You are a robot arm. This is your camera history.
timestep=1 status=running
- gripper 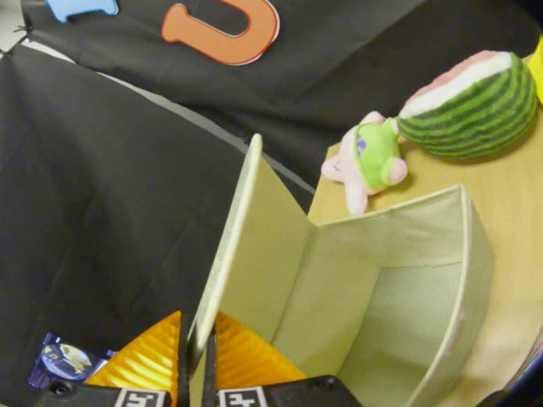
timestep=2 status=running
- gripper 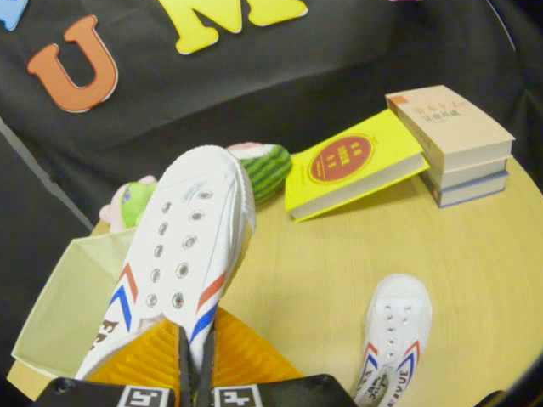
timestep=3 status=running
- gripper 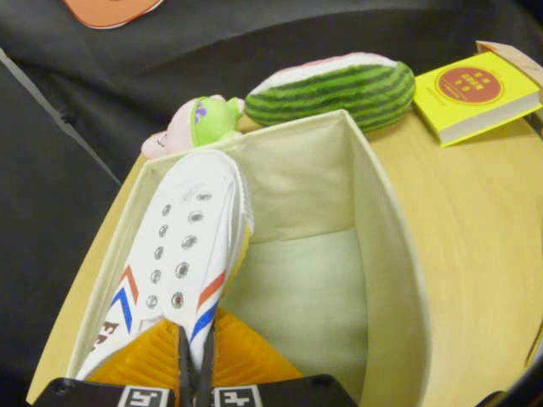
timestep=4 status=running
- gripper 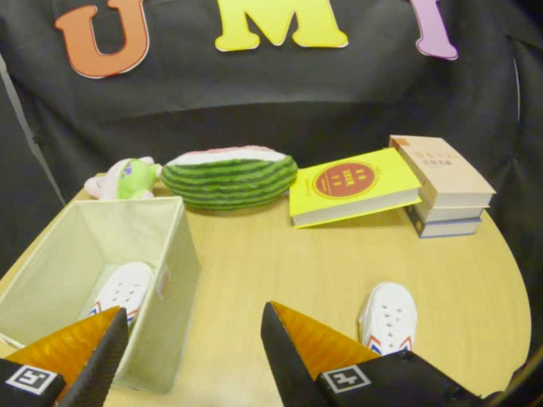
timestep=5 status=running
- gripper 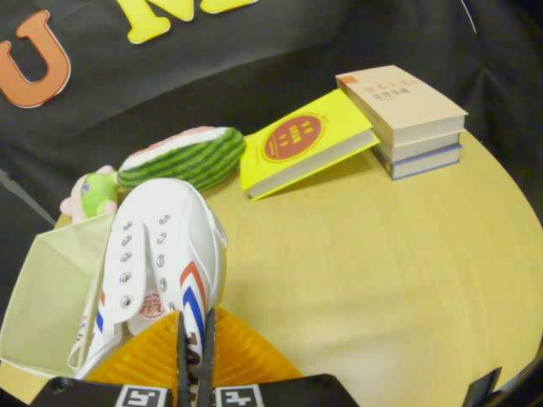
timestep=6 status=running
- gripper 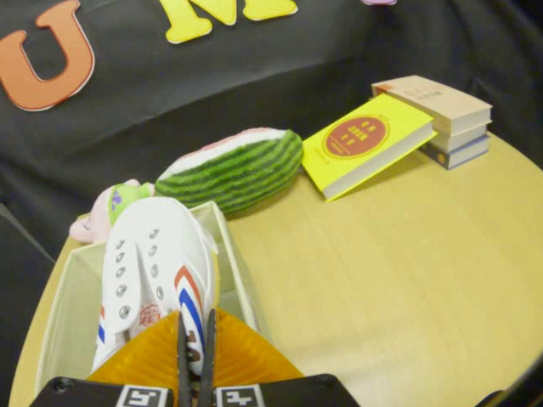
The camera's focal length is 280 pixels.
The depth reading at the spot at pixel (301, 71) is 0.694 meters.
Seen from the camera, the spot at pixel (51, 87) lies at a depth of 0.514 meters.
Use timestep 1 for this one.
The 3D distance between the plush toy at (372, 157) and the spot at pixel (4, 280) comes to 1.175 meters.
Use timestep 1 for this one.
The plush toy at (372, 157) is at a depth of 0.473 meters.
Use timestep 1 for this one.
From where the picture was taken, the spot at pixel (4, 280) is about 0.603 meters away.
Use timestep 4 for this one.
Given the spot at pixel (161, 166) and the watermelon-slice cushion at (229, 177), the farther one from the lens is the spot at pixel (161, 166).
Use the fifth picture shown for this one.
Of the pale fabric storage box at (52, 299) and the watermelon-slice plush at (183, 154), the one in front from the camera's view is the pale fabric storage box.
